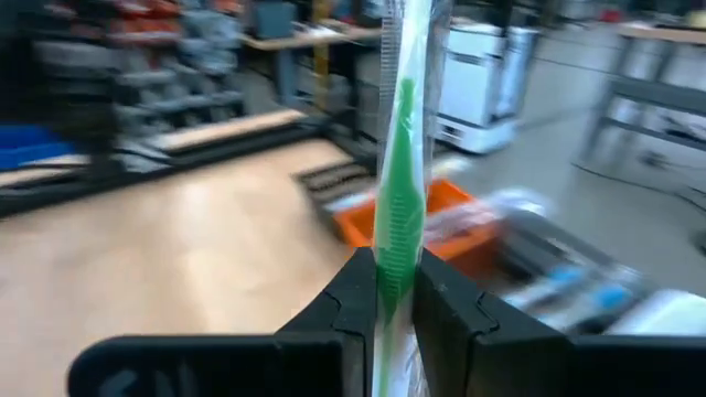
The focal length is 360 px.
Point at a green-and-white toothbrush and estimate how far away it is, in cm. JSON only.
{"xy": [400, 207], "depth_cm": 8.6}
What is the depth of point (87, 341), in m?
0.327
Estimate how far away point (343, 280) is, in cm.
8.0
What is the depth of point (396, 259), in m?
0.087
